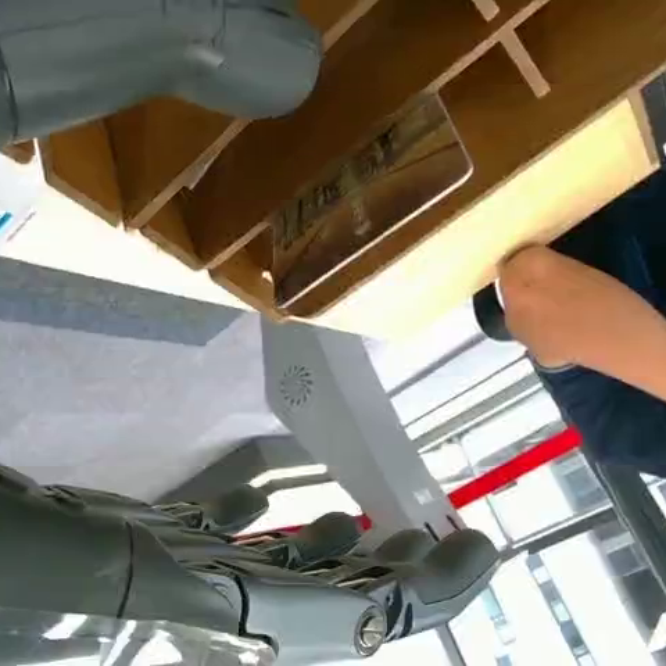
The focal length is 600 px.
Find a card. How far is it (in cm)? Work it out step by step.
Position in the image: (369, 194)
Edges: (270, 281), (454, 125)
Size in pixels = sqrt((454 - 270)**2 + (281 - 125)**2) = 241 px
True size ~ 5.9 cm
Distance from the camera = focal length * true size / size in pixels = 600 * 5.9 / 241 = 14.7 cm
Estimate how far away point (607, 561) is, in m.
3.086
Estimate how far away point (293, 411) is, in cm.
138.7
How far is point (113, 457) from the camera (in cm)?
298.7
